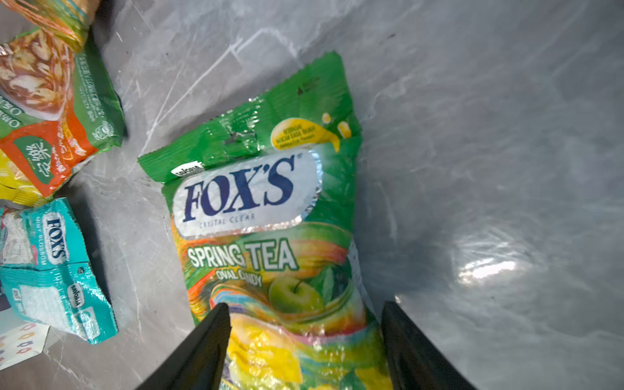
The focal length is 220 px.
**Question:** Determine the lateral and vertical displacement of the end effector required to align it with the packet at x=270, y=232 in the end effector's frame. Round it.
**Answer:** Needs 1 cm left and 3 cm up to point at the packet at x=270, y=232.

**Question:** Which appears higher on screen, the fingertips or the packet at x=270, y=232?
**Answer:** In the photo, the packet at x=270, y=232 appears higher than the fingertips.

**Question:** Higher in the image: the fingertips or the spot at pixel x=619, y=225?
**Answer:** In the image, the spot at pixel x=619, y=225 appears higher than the fingertips.

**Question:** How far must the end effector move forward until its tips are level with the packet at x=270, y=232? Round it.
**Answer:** 1 cm along the approach axis.

